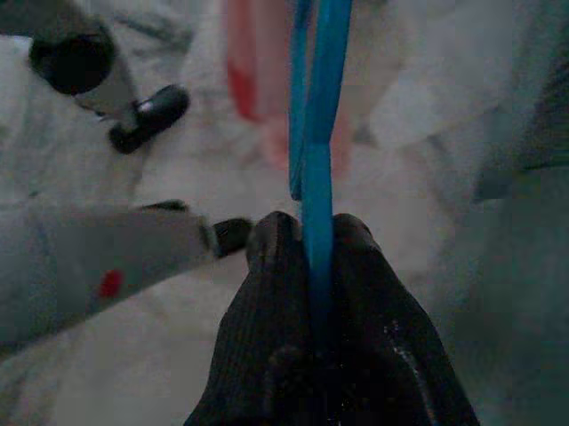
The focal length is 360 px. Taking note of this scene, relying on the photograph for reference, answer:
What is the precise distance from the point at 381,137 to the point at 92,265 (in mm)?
615

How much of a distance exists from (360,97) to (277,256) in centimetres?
71.4

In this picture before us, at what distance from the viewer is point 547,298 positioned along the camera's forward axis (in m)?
0.338

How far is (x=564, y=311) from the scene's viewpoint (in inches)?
12.75

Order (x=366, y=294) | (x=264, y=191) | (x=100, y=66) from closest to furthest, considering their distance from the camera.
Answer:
(x=366, y=294) < (x=100, y=66) < (x=264, y=191)

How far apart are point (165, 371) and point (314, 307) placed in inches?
29.51

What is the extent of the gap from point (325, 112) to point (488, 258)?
1.443ft

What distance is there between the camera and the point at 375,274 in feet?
0.217

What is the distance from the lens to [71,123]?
723mm

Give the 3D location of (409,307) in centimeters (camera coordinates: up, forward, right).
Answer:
(-1.7, 6.2, 2.2)

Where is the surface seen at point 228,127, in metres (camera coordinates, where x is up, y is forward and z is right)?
(0.166, 0.714, -0.112)

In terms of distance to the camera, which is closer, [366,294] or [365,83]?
[366,294]

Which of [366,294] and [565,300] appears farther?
[565,300]

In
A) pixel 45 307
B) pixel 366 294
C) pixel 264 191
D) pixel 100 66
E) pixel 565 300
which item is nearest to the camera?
pixel 366 294

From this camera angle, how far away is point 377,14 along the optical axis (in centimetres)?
74.2

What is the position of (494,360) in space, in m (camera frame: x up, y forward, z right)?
(-0.152, 0.361, 0.212)

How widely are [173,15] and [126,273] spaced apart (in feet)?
2.168

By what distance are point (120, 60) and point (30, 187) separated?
0.429 metres

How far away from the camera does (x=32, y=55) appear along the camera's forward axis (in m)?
0.366

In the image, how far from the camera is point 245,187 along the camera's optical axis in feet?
2.323

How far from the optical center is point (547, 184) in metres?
0.373

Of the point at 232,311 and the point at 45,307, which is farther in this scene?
the point at 45,307

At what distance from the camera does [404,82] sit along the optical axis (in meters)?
0.729
